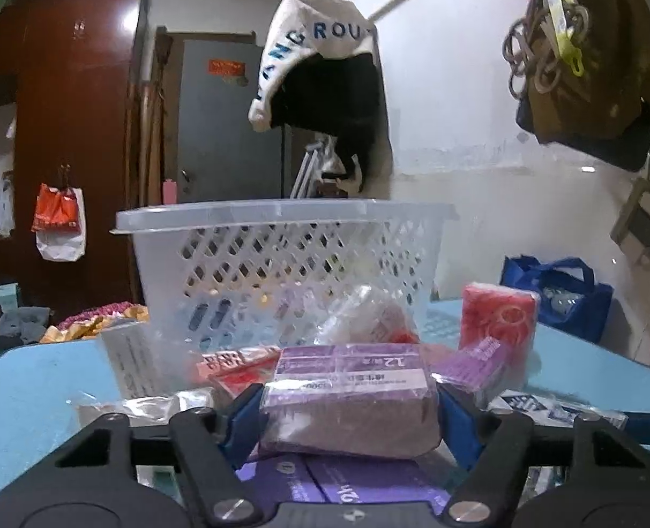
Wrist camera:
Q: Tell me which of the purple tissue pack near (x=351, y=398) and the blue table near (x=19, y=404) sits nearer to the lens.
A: the purple tissue pack
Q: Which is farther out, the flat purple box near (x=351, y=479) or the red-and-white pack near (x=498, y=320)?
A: the red-and-white pack
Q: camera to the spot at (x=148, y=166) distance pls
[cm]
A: 249.4 cm
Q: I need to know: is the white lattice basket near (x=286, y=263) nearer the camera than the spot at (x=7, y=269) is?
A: yep
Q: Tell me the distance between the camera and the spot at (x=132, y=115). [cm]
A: 220.4 cm
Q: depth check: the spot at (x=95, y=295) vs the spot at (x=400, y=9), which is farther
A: the spot at (x=95, y=295)
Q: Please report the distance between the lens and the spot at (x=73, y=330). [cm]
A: 103.3 cm
